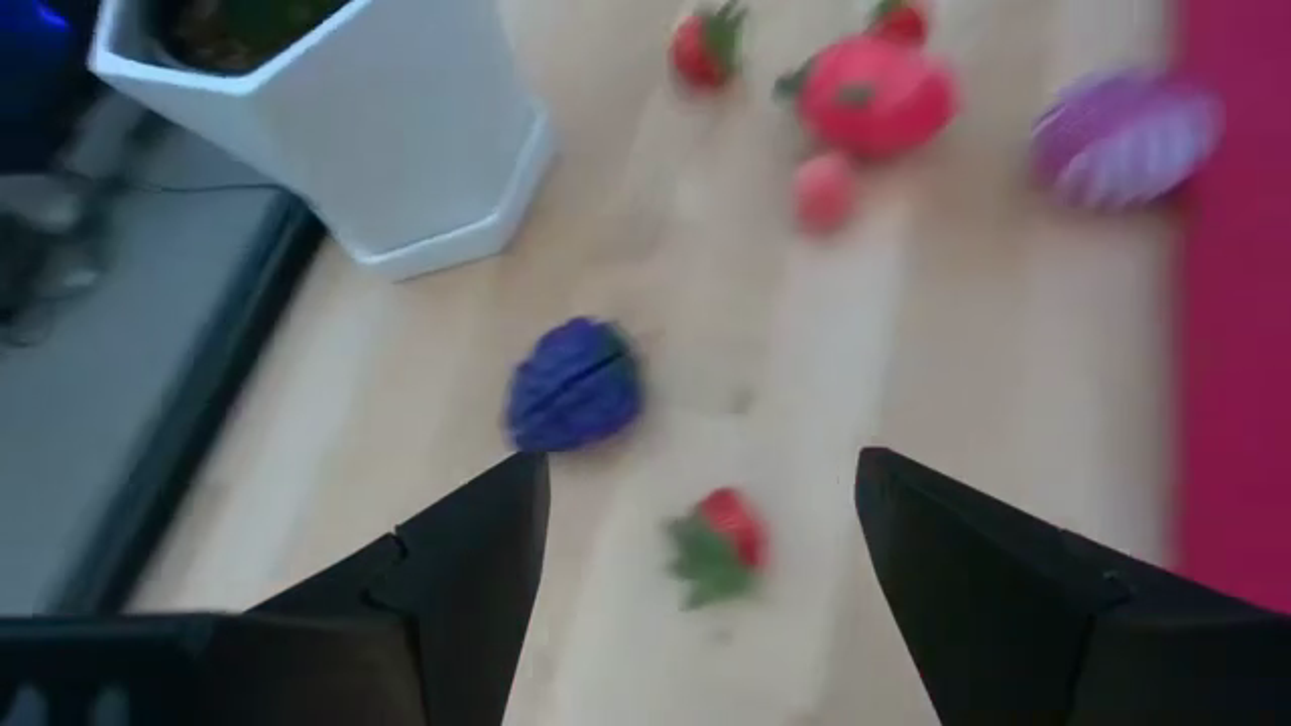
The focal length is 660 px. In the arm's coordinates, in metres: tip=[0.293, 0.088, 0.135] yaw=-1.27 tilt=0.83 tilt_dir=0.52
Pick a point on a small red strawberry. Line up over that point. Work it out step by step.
Small red strawberry: at (717, 543)
Where the gripper would land: (775, 590)
Offset right in the image ≈ -0.016 m
Offset up in the image ≈ 0.012 m
Image right, in the arm's axes = (cos(yaw), sin(yaw)) = (cos(-1.27), sin(-1.27)) = (0.296, -0.955)
Image up, in the arm's axes = (-sin(yaw), cos(yaw)) = (0.955, 0.296)
Move = offset right × image right + offset up × image up = -0.016 × (0.296, -0.955) + 0.012 × (0.955, 0.296) = (0.007, 0.019) m
New position = tip + move = (0.293, 0.088) + (0.007, 0.019) = (0.300, 0.107) m
Distance to move = √(0.007² + 0.019²) = 0.02025 m
Lined up before moving (within 0.02 m)? 0.02025 ≥ 0.02, so no
